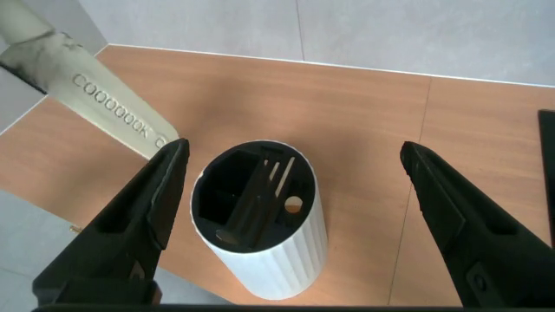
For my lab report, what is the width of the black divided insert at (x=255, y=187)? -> 14.2 cm
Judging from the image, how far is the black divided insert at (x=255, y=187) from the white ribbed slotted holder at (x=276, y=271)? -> 10.0 cm
